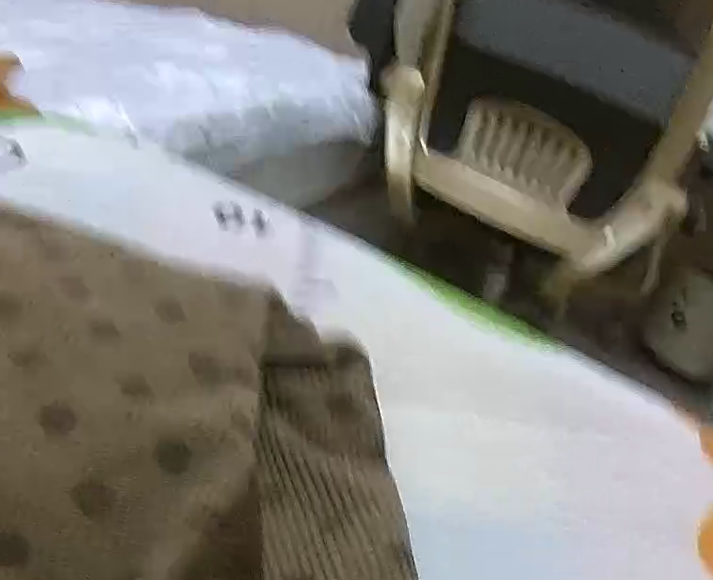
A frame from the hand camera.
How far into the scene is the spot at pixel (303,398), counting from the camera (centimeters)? 23.2 cm
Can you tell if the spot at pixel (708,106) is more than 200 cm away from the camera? nope
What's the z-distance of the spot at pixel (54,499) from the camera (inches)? 5.8 in
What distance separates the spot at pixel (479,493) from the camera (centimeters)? 23.5 cm
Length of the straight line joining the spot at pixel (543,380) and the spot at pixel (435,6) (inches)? 34.5 in
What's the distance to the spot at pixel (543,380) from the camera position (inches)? 12.0 in
